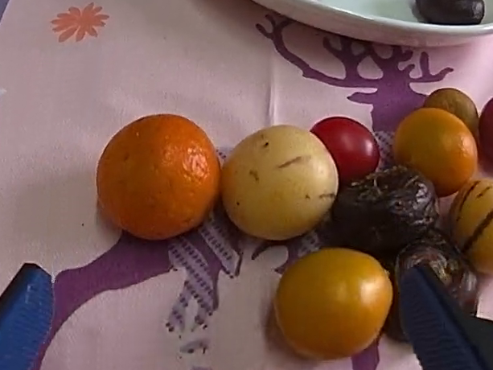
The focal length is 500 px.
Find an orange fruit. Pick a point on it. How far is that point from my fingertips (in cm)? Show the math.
Where the fingertips would meet: pixel (224, 270), depth ≈ 13.1 cm
Orange fruit: pixel (158, 167), depth ≈ 16.2 cm
Forward = object depth − fingertip depth = 16.2 − 13.1 = 3.1 cm
Right of the fingertips ≈ -2.2 cm
Down from the fingertips ≈ -2.6 cm
Total distance = √(forward² + right² + down²) = √(3.1² + (-2.2)² + (-2.6)²) = 4.6 cm
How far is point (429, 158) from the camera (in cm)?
18.5
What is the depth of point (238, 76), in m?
0.240
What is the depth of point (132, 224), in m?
0.167
